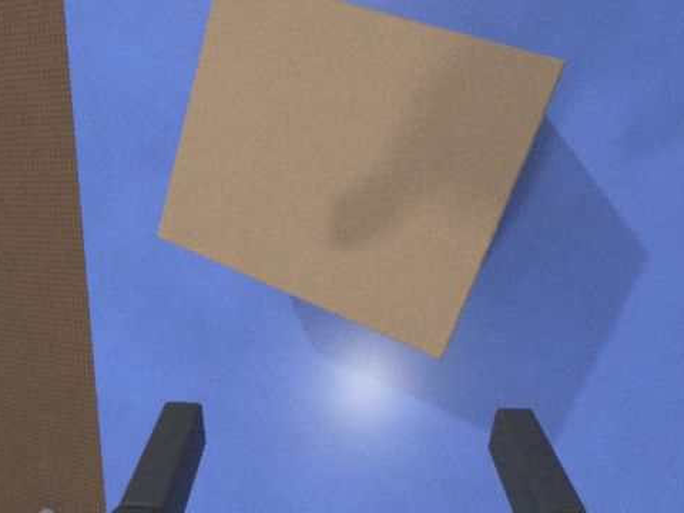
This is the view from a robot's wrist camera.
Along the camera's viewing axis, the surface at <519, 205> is 9 in out.
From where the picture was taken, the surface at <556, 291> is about 9 in away.
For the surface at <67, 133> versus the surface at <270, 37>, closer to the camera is the surface at <270, 37>.
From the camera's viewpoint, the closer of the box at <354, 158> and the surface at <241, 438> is the box at <354, 158>.
